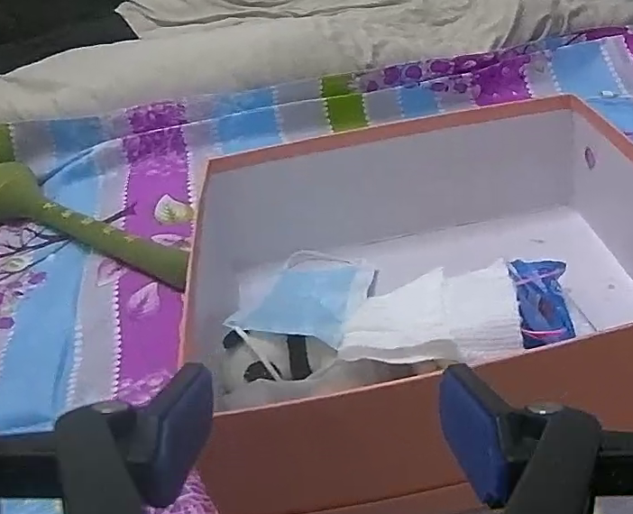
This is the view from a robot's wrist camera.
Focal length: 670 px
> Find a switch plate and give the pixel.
not in view
> Distance of the white-and-black soft toy from the lens in mm?
437
> Where in the image can you see an open orange box?
column 341, row 455
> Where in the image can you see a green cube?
not in view
> How much distance separates the camera from point column 235, row 510 in mm?
354
